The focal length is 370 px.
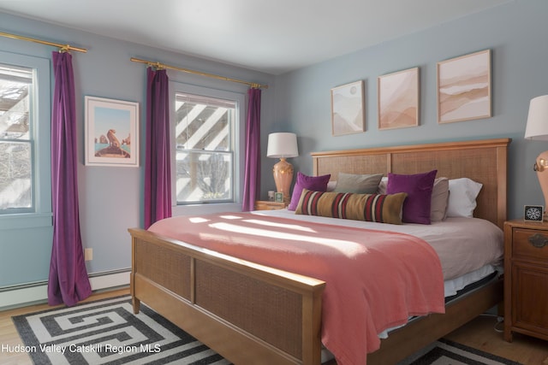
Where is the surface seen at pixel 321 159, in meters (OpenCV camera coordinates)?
(0.55, -0.27, 4.34)

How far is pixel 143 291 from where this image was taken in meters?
2.80

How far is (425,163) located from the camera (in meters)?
3.36

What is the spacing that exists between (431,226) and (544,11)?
1.86 m

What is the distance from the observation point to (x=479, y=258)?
2.36m

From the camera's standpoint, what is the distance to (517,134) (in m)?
2.90

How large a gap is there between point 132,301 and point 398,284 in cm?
225

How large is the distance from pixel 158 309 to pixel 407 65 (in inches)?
121

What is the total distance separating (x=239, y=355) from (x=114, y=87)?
2.93m

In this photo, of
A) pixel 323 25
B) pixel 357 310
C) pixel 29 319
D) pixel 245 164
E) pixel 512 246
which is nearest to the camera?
pixel 357 310

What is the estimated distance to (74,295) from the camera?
3.28m

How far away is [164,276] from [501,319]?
245 centimetres

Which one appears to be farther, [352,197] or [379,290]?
[352,197]

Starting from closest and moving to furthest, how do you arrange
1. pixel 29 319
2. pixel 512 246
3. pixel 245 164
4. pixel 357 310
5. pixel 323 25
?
pixel 357 310 → pixel 512 246 → pixel 29 319 → pixel 323 25 → pixel 245 164

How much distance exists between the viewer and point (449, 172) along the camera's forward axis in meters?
3.20

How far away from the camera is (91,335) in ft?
8.32

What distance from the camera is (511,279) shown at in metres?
2.42

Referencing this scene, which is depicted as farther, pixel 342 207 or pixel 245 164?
pixel 245 164

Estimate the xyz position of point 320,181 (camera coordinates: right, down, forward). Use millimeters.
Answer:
(440, -8, 3520)

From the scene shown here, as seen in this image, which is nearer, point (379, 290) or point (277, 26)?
point (379, 290)

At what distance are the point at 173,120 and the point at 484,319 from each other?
3456mm

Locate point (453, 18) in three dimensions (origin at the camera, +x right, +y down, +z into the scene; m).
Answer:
(1.56, -1.43, 3.24)

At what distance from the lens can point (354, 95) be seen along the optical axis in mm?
4062
